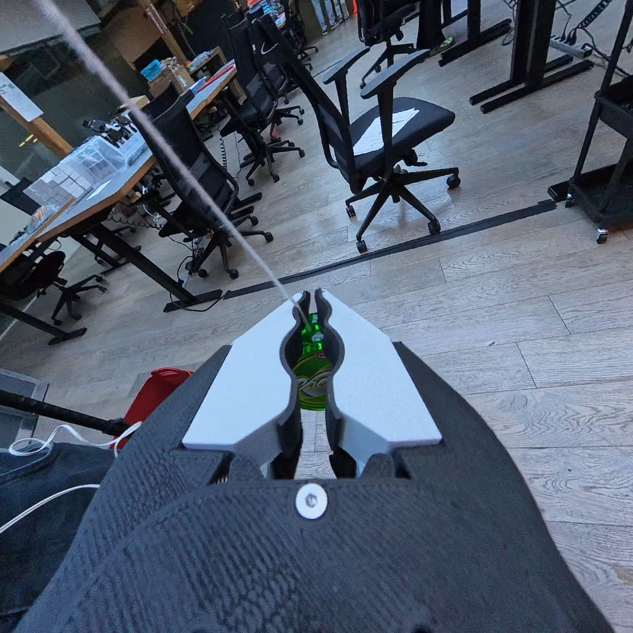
Q: The green yoyo at (312, 377) is further than the spot at pixel (259, 452) by how much? A rough figure will do.
A: By about 0.1m.
Q: Would you say the red bag at (154, 394) or the spot at pixel (110, 165) is farther from the camera?
A: Probably the spot at pixel (110, 165).
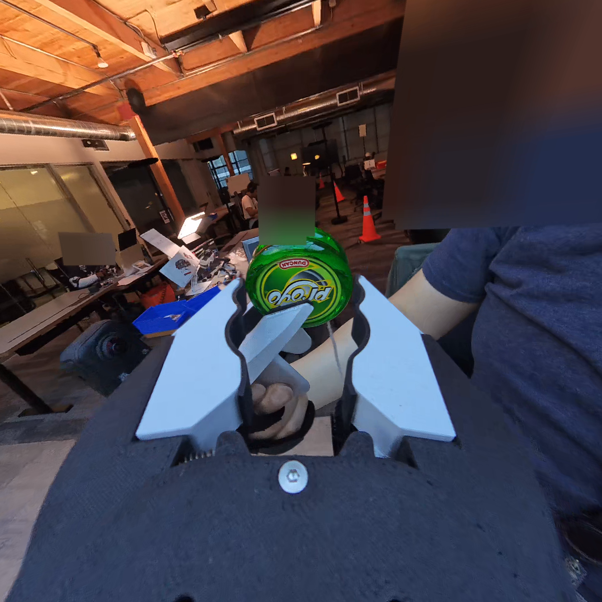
Q: The spot at pixel (161, 85) is further than the blue shirt at (520, 325) by how much? A rough figure will do.
A: By about 4.3m.
Q: Would you say the spot at pixel (364, 76) or the green yoyo at (293, 280) is farther from the camera?
A: Probably the spot at pixel (364, 76).
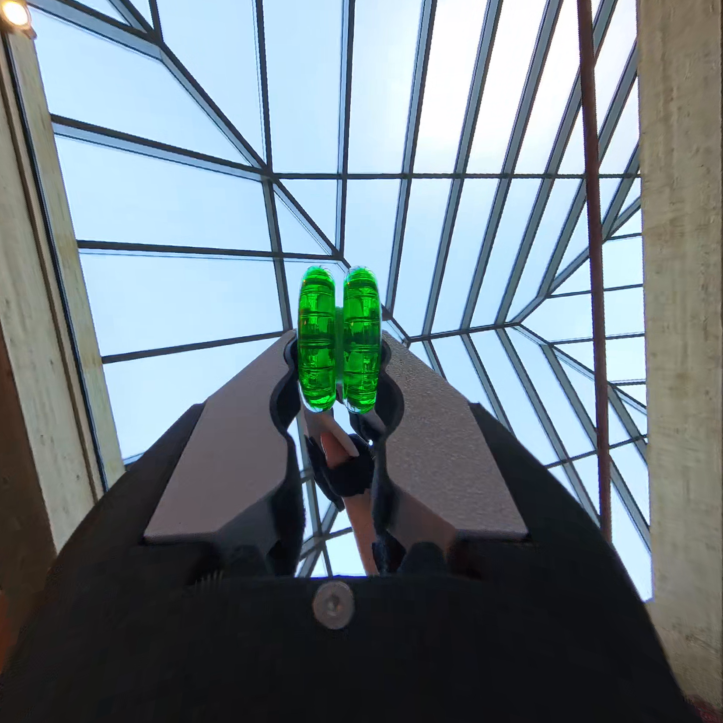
Q: The black strap at (351, 476) is further than the translucent green yoyo at (338, 339) by how much? A rough figure will do.
A: By about 0.1m.
Q: Would you say the spot at pixel (3, 531) or the spot at pixel (461, 455) is farther from the camera?
A: Probably the spot at pixel (3, 531).
